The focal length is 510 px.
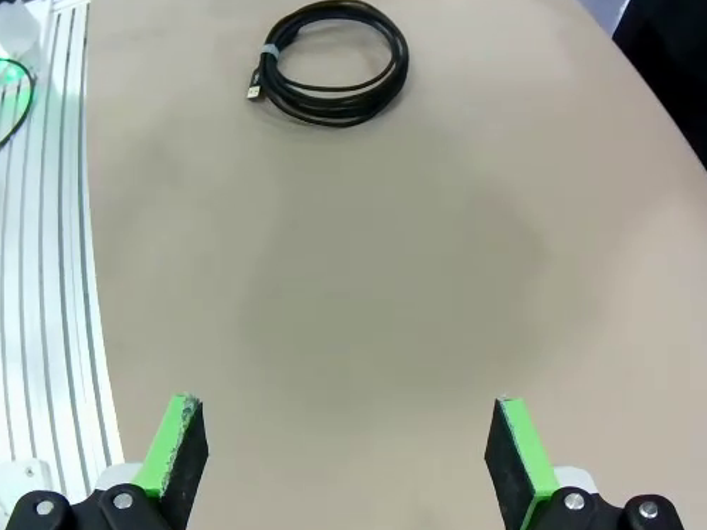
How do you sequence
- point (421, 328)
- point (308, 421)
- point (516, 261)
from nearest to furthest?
1. point (308, 421)
2. point (421, 328)
3. point (516, 261)

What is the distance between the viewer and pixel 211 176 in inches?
16.69

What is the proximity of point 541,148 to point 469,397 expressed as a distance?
0.796ft

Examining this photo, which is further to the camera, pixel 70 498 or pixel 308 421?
pixel 70 498

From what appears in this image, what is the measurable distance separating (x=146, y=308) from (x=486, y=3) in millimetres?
495

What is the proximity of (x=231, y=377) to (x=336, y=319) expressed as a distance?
3.44 inches

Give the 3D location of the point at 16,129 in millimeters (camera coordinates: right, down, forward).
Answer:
(-499, -203, 628)

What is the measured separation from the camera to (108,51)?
494 mm

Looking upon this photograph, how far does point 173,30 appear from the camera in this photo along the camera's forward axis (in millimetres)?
506

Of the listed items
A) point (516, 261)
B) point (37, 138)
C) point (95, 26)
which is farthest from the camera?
point (37, 138)

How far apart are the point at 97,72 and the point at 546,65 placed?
1.589 ft

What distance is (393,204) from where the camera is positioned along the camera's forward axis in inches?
16.42

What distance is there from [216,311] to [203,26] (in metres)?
0.334

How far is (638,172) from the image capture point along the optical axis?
444 mm

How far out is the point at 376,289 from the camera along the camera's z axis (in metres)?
0.386

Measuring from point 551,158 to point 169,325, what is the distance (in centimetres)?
36.1

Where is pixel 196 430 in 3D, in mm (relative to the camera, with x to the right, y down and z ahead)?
(-39, 42, 120)

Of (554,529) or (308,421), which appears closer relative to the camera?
(554,529)

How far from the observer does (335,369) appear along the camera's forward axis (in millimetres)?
359

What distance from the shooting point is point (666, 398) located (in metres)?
0.354

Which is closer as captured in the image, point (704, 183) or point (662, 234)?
point (662, 234)

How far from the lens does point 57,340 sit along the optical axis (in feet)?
1.649

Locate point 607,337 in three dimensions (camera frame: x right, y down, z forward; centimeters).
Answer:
(20.4, 5.8, 37.4)
